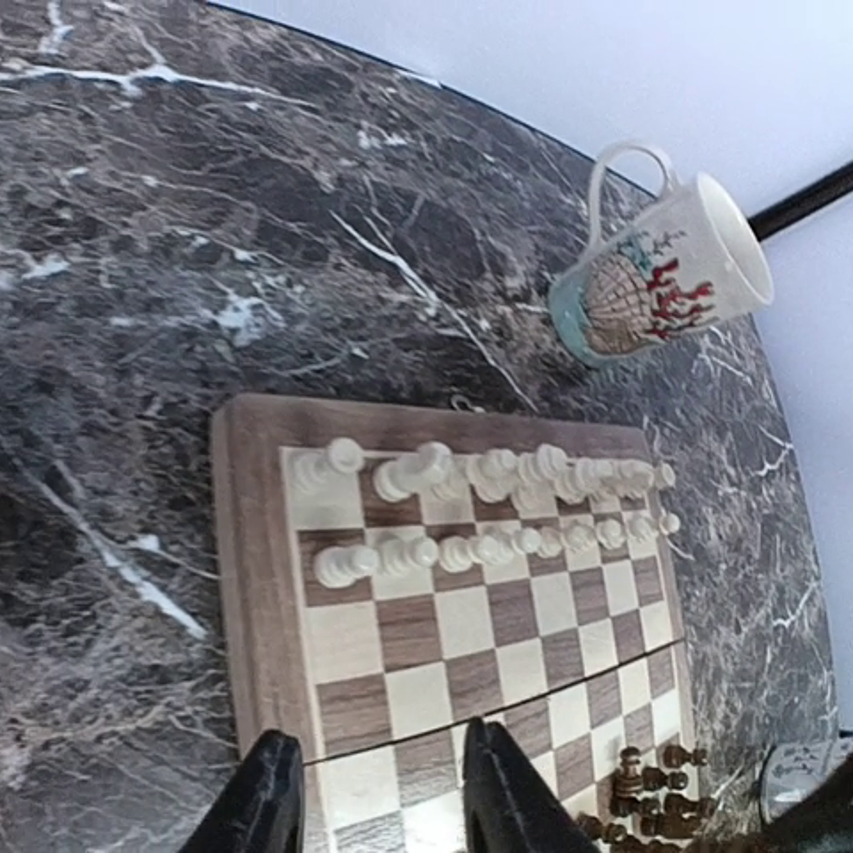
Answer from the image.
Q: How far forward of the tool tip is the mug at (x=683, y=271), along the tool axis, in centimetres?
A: Along where the gripper points, the separation between its tips and the mug at (x=683, y=271) is 26.7 centimetres.
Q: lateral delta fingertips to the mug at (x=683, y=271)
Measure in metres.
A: The left/right gap between the gripper fingers and the mug at (x=683, y=271) measures 0.179 metres to the right.
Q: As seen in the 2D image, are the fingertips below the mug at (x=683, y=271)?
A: Yes.
